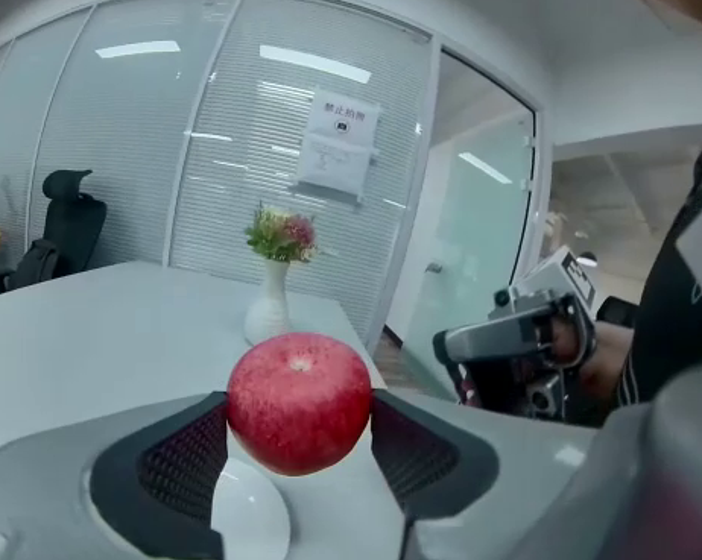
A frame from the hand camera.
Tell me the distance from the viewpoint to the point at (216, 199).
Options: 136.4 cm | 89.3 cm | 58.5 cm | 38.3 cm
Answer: 89.3 cm
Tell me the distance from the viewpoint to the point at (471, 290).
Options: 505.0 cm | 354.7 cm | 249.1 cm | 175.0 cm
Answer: 175.0 cm
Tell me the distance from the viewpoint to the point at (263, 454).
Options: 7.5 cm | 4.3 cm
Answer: 7.5 cm
